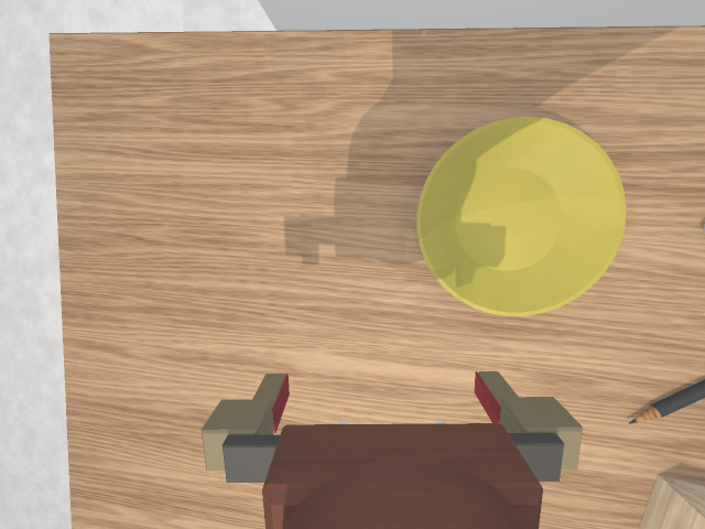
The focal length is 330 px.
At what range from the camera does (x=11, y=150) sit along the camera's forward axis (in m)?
1.033

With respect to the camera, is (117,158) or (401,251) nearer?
(401,251)

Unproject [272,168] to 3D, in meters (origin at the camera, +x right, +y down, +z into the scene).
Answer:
(-0.068, -0.082, 0.276)

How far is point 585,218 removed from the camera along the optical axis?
0.238 m

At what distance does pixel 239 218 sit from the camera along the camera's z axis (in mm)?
284

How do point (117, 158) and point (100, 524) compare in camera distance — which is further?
point (100, 524)

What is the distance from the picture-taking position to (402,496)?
0.067m

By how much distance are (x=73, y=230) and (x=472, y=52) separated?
0.381 metres

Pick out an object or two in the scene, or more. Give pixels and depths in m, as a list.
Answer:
- pen (673,402): 0.246 m
- plate (521,216): 0.250 m

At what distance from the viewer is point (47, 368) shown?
110.7 cm

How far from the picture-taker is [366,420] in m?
0.290

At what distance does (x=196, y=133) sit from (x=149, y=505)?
1.206ft

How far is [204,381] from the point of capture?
30.7 cm

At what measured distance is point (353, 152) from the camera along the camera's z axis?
0.265 m

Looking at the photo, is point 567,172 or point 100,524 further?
point 100,524

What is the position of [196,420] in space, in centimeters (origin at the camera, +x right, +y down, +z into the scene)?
(-15.0, 15.0, 31.2)

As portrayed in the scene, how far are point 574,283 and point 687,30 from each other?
0.191 meters

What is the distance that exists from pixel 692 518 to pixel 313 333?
30.4 cm
